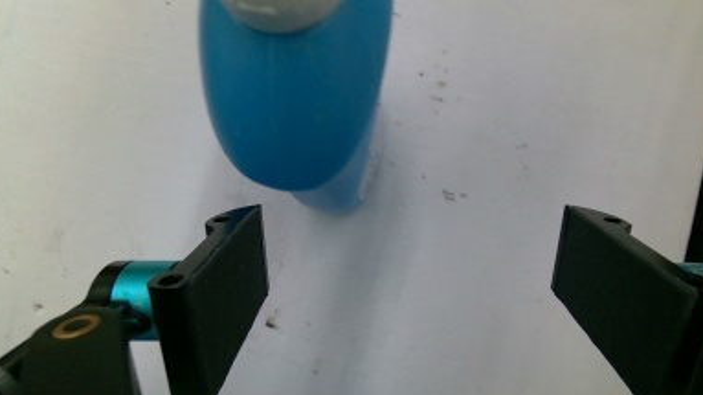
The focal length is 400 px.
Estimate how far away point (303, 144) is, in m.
0.107
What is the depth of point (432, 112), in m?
0.268
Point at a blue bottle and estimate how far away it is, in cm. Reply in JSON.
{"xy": [294, 52], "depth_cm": 9.4}
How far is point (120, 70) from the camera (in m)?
0.268
